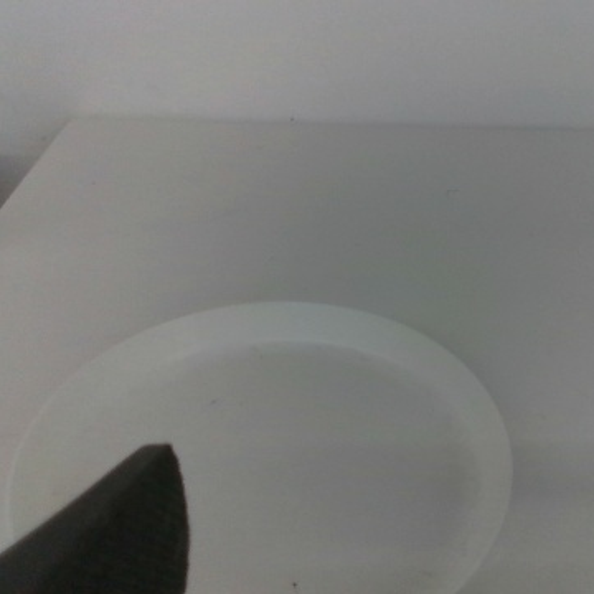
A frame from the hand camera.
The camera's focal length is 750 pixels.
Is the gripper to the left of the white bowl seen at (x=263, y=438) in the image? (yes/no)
No.
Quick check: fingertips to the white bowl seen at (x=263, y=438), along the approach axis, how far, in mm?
186 mm.
